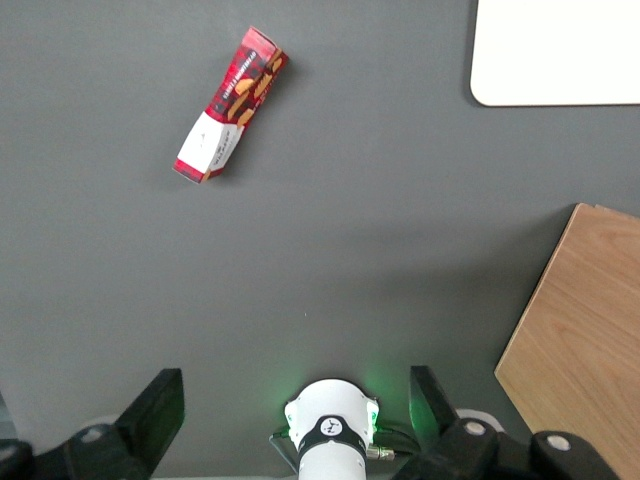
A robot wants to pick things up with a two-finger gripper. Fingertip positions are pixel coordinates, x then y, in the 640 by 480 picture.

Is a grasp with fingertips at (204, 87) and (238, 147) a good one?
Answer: Yes

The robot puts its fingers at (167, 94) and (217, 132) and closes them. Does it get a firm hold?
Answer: No

